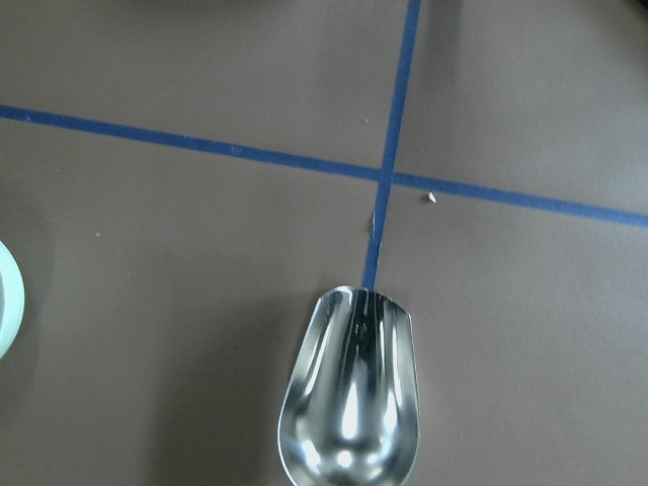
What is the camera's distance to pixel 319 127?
0.372 meters

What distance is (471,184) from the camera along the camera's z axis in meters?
0.370

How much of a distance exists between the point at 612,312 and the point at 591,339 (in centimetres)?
2.7

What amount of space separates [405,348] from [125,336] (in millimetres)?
215

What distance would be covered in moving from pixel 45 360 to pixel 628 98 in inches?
19.86

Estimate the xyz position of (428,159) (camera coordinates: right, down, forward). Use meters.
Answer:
(0.082, -0.065, 0.371)

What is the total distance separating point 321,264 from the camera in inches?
14.41

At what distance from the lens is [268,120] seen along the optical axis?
1.221ft

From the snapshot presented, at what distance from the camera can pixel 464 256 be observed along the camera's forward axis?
1.203 ft

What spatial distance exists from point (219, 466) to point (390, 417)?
0.136 m

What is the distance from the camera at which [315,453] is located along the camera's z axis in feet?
1.074

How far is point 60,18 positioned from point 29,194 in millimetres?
145

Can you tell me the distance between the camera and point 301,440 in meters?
0.325

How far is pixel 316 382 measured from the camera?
33.4cm

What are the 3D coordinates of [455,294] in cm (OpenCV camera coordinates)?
(10.1, 4.1, 36.5)

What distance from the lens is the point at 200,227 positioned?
36.7cm

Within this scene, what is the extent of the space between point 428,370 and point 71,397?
0.904 feet

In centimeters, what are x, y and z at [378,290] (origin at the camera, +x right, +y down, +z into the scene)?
(4.1, 3.8, 36.5)
